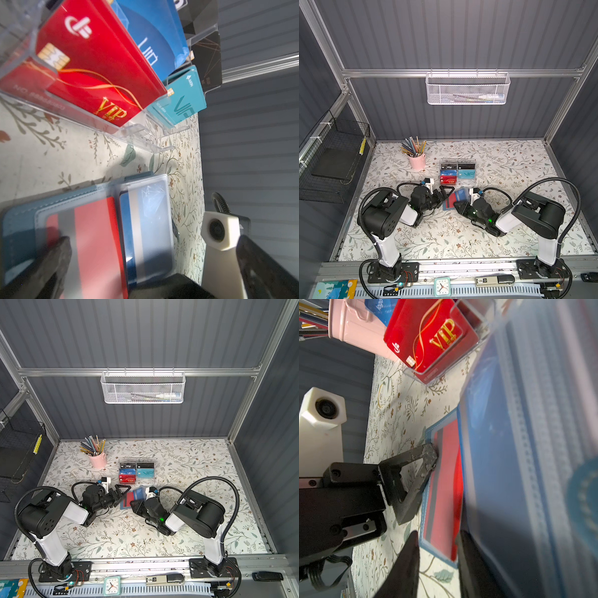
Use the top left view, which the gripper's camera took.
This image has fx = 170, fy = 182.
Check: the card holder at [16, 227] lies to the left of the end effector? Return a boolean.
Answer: true
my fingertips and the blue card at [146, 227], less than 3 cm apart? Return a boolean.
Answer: false
